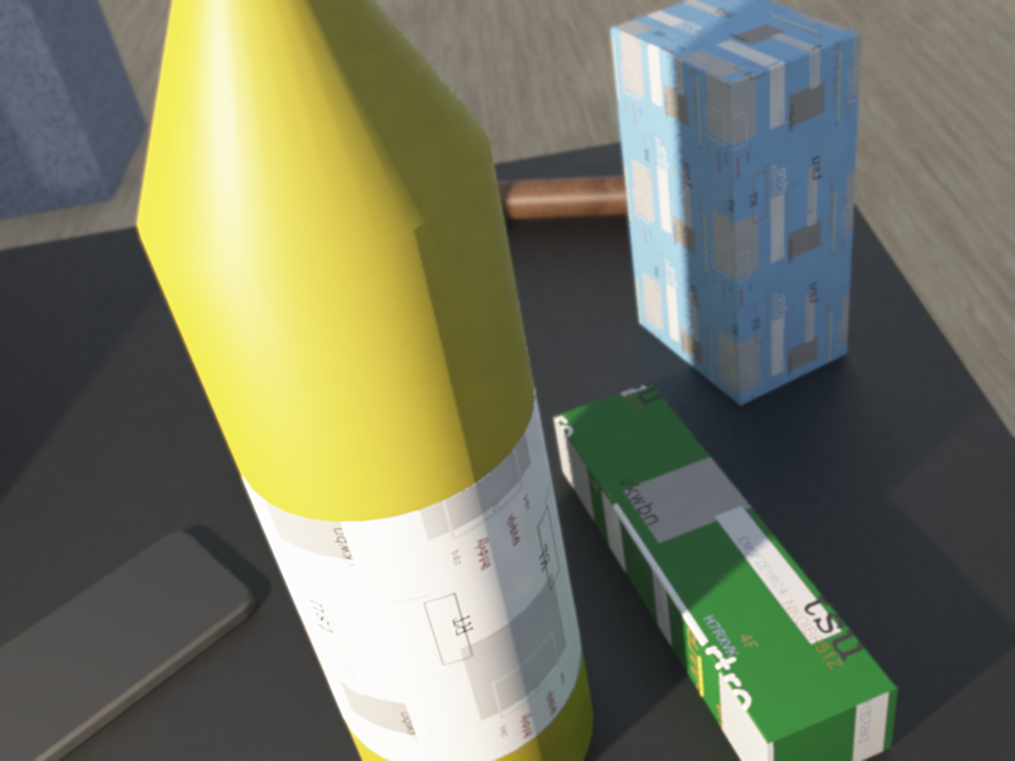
Query: Need depth of the box near (740, 184) from the camera. Roughly is fine. Answer in a sentence.
Result: The distance from the camera to the box near (740, 184) is 45 cm.
Query: The point at (216, 607) is how far from the camera? Roughly is fine. Answer in a sentence.
Result: The camera is separated from the point at (216, 607) by 46 cm.
Query: I wonder if the point at (844, 717) is further away from the camera than the point at (859, 634). Yes or no?
Result: no
Query: Which is the far one, the point at (377, 199) or the point at (572, 407)? Answer in a sentence.
Result: Looking at the point at (377, 199) and the point at (572, 407), the one further back is the point at (572, 407).
